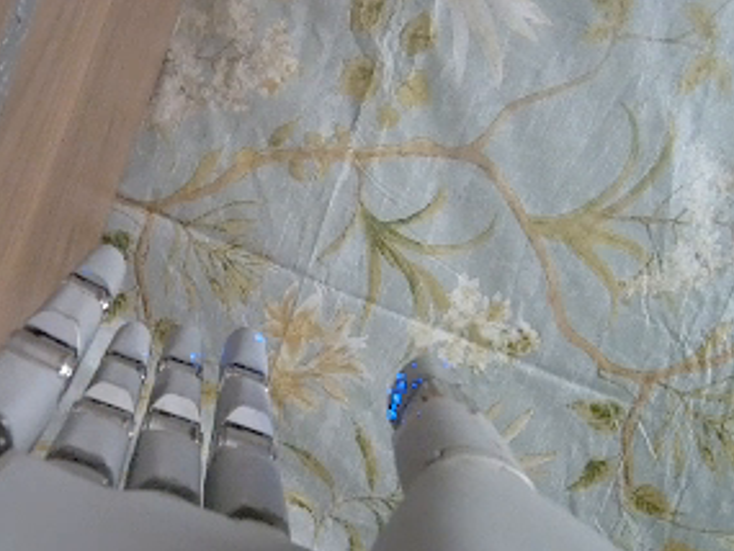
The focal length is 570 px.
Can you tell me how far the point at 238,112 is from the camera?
0.479m

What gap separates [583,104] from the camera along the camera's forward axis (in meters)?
0.528

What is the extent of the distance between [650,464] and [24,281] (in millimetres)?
520

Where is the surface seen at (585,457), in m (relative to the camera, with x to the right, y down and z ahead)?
(0.177, 0.147, 0.541)

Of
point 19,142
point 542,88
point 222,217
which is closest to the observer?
point 19,142

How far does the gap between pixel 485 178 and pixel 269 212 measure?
0.572 ft

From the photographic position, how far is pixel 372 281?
49.7cm

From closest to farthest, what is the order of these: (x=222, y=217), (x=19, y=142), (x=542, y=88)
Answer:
(x=19, y=142) < (x=222, y=217) < (x=542, y=88)

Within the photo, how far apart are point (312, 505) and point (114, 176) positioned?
0.308 meters

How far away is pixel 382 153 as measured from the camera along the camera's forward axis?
50.0cm

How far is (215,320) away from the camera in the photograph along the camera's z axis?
46.8 centimetres

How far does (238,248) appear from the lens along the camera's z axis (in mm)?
473

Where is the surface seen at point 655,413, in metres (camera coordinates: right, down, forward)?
(0.229, 0.111, 0.550)

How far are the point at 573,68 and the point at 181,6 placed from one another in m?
0.313

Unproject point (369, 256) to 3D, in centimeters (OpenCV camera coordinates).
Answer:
(-0.3, -1.3, 49.6)

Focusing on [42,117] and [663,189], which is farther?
[663,189]

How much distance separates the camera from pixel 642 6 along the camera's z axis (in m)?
0.535

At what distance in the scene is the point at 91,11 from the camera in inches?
11.24

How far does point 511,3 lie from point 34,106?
0.389 metres

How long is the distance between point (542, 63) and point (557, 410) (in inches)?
10.18

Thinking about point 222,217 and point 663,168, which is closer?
point 222,217

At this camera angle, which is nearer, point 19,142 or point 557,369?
point 19,142

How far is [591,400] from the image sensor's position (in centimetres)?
53.9
